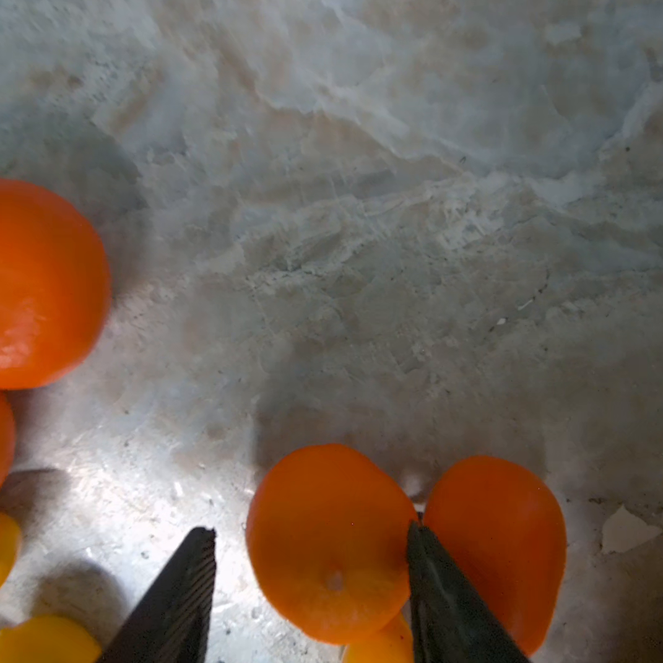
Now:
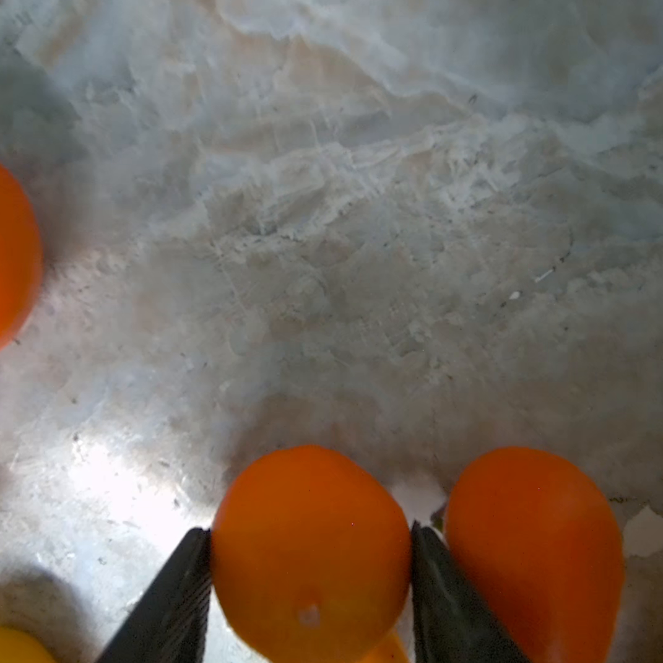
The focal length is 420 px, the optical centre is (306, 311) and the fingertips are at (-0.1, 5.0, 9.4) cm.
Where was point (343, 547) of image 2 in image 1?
[360, 530]
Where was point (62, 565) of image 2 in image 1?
[109, 559]
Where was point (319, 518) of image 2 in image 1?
[339, 507]
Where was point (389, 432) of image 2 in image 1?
[395, 439]
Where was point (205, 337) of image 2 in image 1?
[239, 357]
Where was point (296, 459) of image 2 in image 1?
[323, 453]
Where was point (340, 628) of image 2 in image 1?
[359, 596]
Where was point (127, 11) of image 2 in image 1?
[183, 92]
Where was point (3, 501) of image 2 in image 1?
[60, 501]
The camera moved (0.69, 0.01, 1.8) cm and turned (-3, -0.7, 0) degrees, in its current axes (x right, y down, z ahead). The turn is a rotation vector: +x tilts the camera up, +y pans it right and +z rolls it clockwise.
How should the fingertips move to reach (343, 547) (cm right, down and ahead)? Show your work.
In image 1: (360, 530)
Lens distortion: small
With the camera's turn undone = (360, 530) rotated by (3, 0.7, 0) degrees = (364, 503)
Parallax in y = 503 - 547 = -44 px
Pixels from centre = 503 - 311 = 192 px
Depth = (focal length * move down - pixels from centre * move ahead) / parallax = (420 * 0.01 - 192 * 1.8) / (-44) = (4.2 - 345.6) / (-44) = -341.4 / (-44) = 7.8 cm
Right of the camera ~ 0.7 cm
Down from the camera ~ 4.1 cm
Offset = (right, down, depth) - fingertips = (0.7, 4.1, 7.8) - (-0.1, 5.0, 9.4) = (0.8, -0.9, -1.6) cm
Would the fingertips close on that exact spot? maybe
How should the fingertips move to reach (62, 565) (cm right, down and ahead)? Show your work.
In image 1: (109, 559)
Lens distortion: small
With the camera's turn undone = (109, 559) rotated by (3, 0.7, 0) degrees = (121, 529)
Parallax in x = 121 - 62 = 59 px
Pixels from centre = 121 - 306 = -185 px
Depth = (focal length * move right - pixels from centre * move ahead) / parallax = (420 * 0.69 - (-185) * 1.8) / 59 = (289.8 - (-333)) / 59 = 622.8 / 59 = 10.6 cm
Right of the camera ~ -6.2 cm
Down from the camera ~ 6.0 cm
Offset = (right, down, depth) - fingertips = (-6.2, 6.0, 10.6) - (-0.1, 5.0, 9.4) = (-6.1, 1.0, 1.2) cm
Would the fingertips close on that exact spot? no
